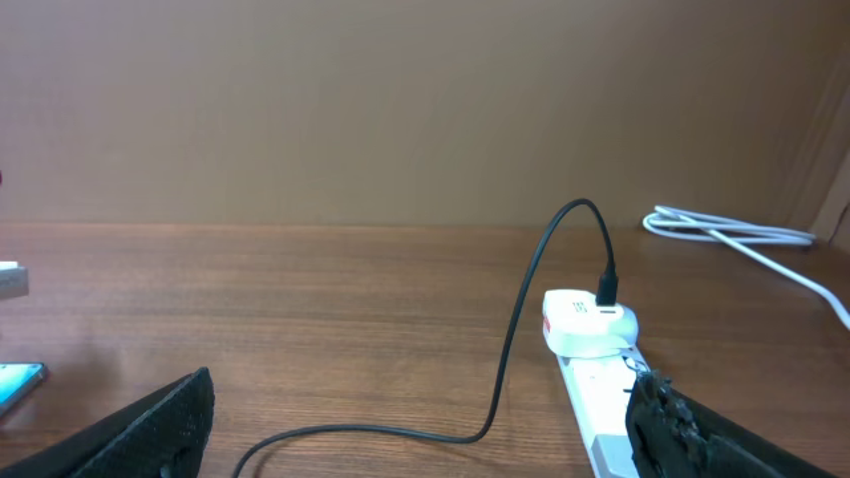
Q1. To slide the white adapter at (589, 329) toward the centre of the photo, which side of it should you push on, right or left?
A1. Right

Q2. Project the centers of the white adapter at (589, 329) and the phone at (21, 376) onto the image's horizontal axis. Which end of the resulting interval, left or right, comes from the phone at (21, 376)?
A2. Left

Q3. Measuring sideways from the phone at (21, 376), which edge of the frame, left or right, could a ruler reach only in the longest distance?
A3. Right

